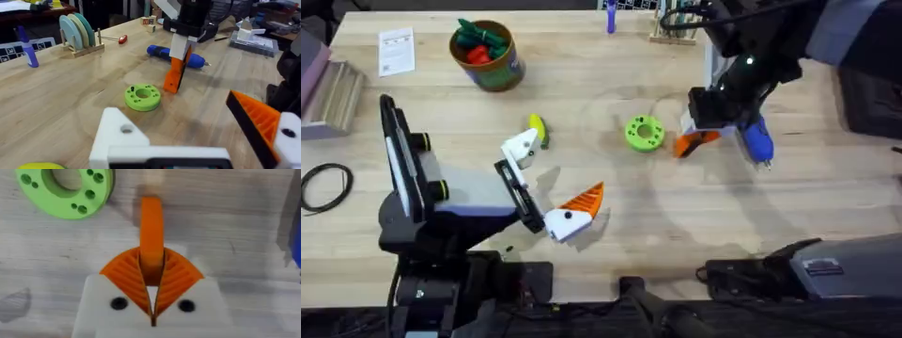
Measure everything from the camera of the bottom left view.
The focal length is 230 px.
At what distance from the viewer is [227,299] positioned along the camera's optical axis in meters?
0.319

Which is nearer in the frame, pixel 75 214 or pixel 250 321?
pixel 75 214

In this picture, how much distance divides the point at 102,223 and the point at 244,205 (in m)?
0.153

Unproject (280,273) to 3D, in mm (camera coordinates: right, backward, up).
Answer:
(158, -286, -24)

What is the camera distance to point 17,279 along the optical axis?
0.323m

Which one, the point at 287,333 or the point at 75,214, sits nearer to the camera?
the point at 75,214

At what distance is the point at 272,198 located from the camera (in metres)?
0.232

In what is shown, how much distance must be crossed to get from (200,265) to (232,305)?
86 mm

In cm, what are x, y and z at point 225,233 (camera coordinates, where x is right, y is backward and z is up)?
(8.4, -25.9, 2.2)

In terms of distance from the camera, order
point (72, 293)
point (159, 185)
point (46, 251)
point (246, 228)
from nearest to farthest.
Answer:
point (159, 185) < point (246, 228) < point (46, 251) < point (72, 293)

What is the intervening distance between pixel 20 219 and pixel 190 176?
196 mm

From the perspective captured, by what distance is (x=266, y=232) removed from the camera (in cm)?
25.5

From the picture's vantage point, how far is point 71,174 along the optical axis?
0.748 feet

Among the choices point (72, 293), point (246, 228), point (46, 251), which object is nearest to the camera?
point (246, 228)

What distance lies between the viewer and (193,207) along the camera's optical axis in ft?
0.795

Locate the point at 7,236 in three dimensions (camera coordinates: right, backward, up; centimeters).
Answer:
(-17.3, -27.9, 2.1)

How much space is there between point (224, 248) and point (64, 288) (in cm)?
22.0

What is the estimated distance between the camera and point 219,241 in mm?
265

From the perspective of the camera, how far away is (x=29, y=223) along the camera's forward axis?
0.266 m

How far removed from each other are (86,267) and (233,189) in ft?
0.650

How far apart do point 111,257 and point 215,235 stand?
5.00 inches

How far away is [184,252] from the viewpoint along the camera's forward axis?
0.908 ft

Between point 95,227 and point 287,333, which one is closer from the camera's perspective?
point 95,227
